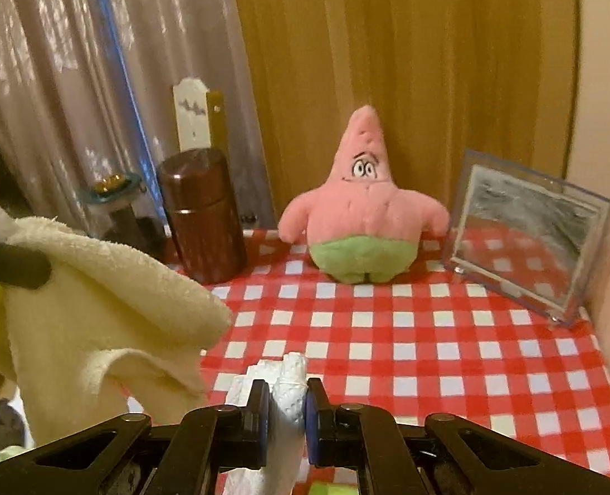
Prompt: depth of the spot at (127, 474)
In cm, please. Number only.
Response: 6.4

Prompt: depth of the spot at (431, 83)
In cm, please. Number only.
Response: 56.3

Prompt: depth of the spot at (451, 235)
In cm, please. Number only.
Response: 57.7

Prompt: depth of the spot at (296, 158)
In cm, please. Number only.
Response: 67.3

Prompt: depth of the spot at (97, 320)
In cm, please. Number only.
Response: 20.1

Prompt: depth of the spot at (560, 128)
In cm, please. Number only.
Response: 55.0

